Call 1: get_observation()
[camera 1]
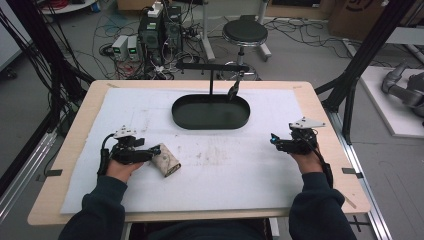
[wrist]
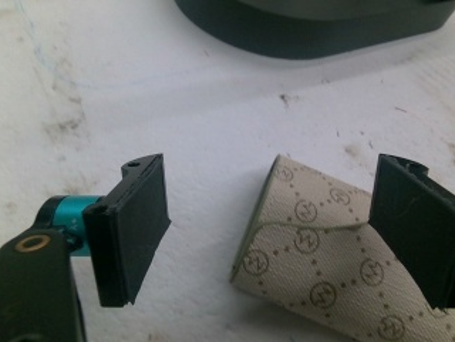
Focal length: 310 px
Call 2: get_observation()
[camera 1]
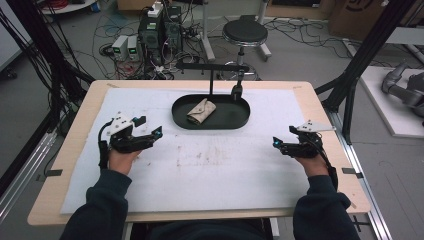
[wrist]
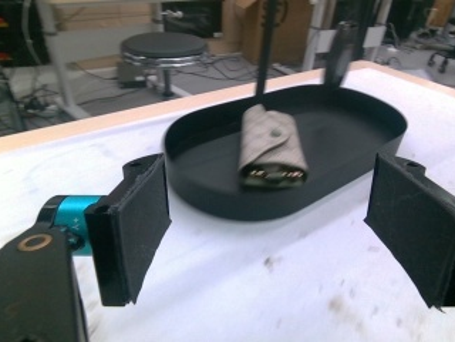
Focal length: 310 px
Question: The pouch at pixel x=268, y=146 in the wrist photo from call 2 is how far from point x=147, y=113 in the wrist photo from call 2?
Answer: 20.1 cm.

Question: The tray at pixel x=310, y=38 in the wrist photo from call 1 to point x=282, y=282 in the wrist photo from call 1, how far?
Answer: 16.2 cm.

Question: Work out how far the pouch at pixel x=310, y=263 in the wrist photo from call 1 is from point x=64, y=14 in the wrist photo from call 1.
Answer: 20.6 cm.

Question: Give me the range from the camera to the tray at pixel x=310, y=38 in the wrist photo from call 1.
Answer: 20.1 cm.

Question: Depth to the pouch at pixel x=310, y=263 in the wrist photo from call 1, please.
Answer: 10.7 cm.

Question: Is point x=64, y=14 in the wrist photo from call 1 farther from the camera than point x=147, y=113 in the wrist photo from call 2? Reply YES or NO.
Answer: NO.

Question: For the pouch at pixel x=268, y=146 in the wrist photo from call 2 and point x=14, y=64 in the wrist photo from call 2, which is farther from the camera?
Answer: Point x=14, y=64 in the wrist photo from call 2.

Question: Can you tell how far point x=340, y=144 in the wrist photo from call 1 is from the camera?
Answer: 17.5 cm.

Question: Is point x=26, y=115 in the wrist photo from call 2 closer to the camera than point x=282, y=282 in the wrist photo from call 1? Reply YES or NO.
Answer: NO.

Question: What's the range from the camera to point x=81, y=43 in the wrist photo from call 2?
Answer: 176.0 cm.

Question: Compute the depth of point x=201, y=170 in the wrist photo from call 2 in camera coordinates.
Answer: 29.8 cm.

